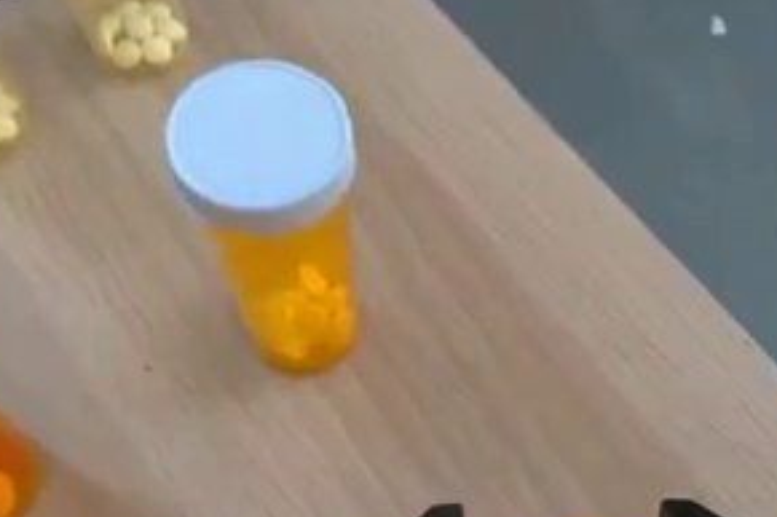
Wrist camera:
How wide must the gripper open to fit around the yellow medicine bottle located at x=255, y=124? Measure in cm. A rough figure will do. Reply in plain English. Close to 2 cm.
What's the camera depth reading for the yellow medicine bottle located at x=255, y=124? Measure in cm. A rough figure will do. Reply in plain English. 12 cm from the camera.
